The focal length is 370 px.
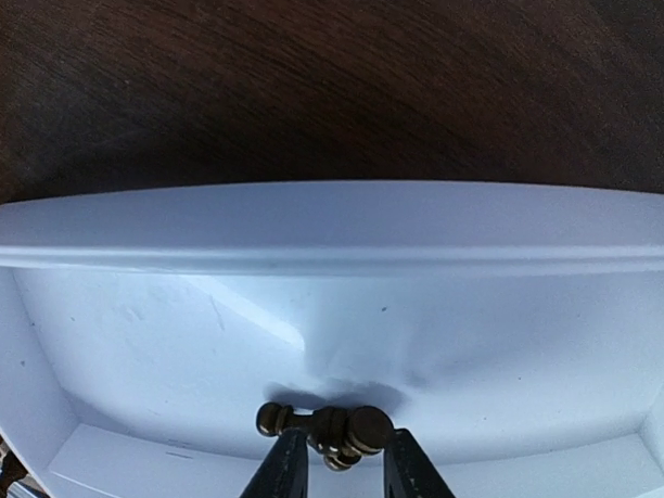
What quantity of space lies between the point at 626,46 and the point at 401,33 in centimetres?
6.3

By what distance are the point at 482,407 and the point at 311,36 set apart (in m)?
0.12

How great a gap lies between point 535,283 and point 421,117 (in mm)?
53

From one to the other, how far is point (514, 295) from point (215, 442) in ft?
0.39

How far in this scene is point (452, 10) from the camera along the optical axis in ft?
0.23

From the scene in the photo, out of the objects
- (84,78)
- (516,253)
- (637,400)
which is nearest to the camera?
(516,253)

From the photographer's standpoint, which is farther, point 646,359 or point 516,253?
point 646,359

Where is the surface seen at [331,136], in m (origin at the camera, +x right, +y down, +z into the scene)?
(0.000, -0.026, 0.083)

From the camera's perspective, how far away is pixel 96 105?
83mm

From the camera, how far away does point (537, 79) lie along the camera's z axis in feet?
0.24

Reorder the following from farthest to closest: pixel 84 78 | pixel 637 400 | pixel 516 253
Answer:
pixel 637 400 > pixel 84 78 > pixel 516 253

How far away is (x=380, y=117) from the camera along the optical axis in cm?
8.1

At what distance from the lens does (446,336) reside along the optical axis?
9.7 cm

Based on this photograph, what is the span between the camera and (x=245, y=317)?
99 mm

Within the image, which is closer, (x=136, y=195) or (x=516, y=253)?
(x=516, y=253)

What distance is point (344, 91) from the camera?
0.08 metres

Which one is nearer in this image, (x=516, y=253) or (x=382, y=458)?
(x=516, y=253)

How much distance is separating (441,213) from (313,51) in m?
0.05

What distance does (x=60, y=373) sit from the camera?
0.12m

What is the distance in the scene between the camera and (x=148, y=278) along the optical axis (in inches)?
3.84

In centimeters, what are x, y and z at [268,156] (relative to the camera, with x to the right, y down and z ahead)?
(-1.5, -2.2, 8.6)

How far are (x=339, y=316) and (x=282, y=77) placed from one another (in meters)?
0.06

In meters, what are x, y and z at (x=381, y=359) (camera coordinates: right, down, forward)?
(0.014, 0.032, 0.101)
